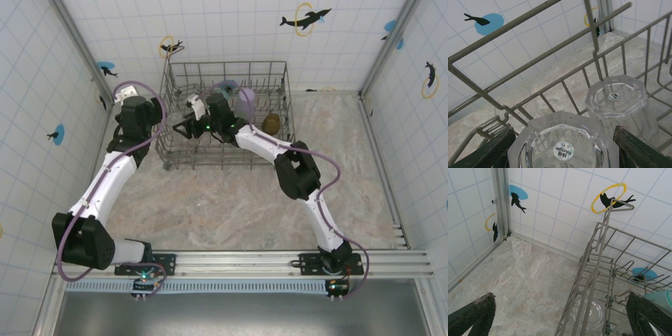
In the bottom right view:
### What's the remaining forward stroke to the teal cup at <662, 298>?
15.7 cm.

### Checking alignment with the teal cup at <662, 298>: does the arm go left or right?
Right.

